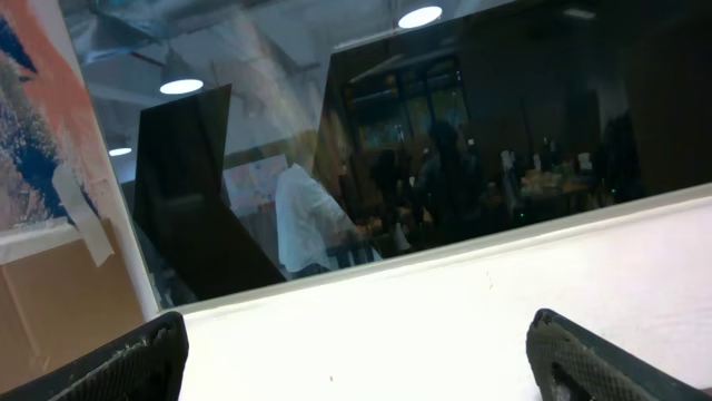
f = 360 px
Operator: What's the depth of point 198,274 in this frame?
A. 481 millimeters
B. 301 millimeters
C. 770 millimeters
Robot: C
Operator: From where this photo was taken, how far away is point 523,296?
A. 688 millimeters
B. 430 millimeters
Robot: A
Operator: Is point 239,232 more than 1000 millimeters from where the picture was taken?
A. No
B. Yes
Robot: A
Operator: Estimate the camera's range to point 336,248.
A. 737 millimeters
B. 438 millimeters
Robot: A
